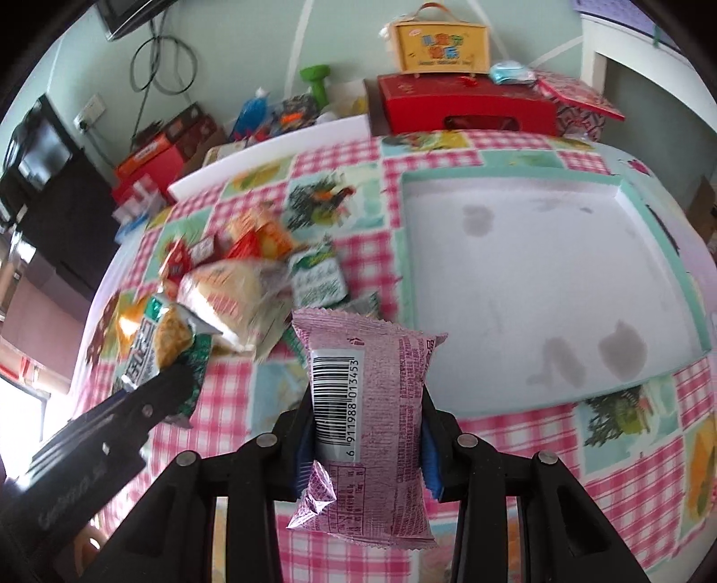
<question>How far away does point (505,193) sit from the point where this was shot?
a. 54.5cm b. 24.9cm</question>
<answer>b</answer>
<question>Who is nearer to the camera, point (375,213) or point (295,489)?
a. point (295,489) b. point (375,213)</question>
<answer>a</answer>
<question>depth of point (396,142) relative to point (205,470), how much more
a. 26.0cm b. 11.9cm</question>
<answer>a</answer>
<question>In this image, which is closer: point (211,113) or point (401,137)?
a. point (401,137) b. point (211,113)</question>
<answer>a</answer>
